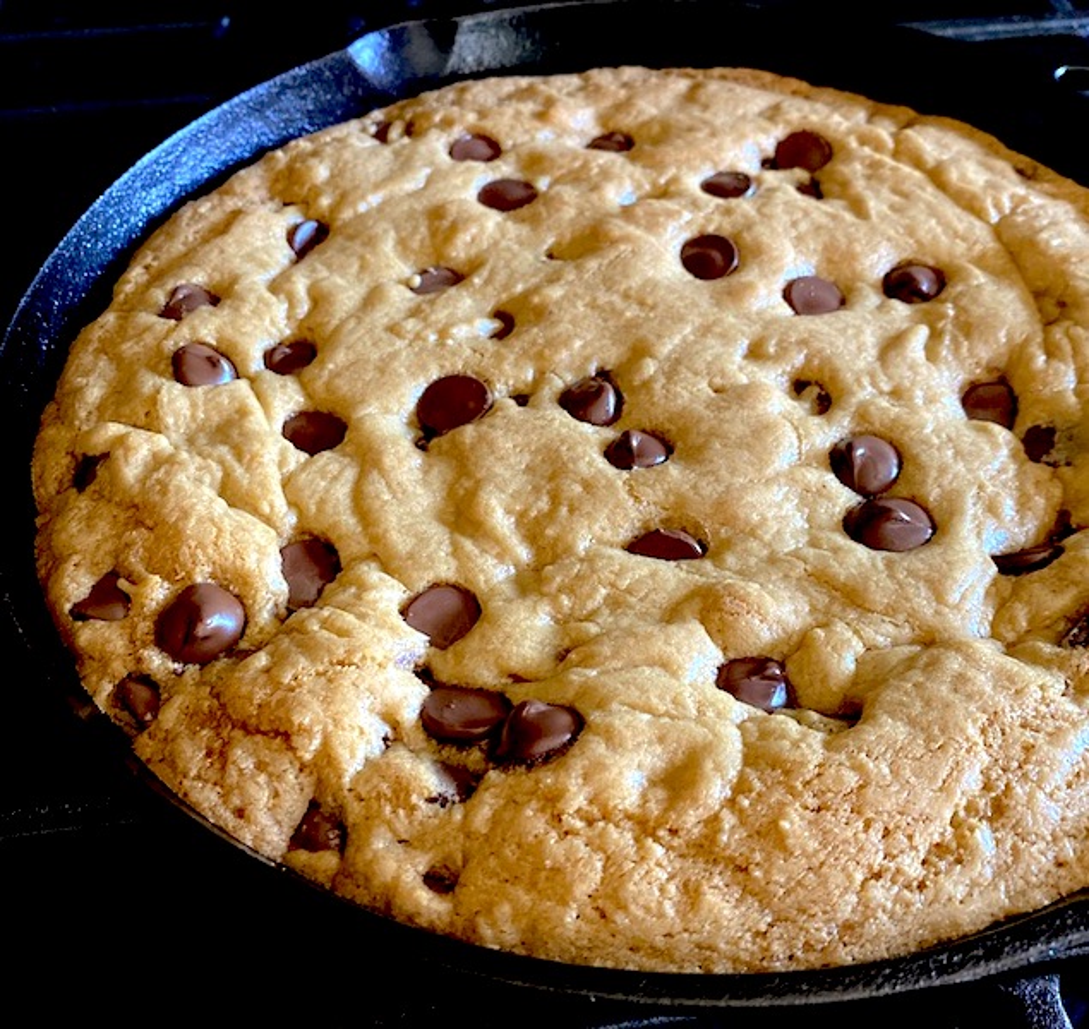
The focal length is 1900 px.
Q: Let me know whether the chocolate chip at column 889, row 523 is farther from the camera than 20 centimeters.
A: yep
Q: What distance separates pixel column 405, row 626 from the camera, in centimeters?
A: 24.9 centimeters from the camera.
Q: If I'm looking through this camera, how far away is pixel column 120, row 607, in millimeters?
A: That's 254 millimeters.
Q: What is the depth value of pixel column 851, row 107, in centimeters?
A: I'd say 33.1 centimeters.
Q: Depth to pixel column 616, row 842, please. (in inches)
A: The depth is 8.9 inches.
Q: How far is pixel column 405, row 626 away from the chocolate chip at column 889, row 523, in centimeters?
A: It comes to 6.6 centimeters.
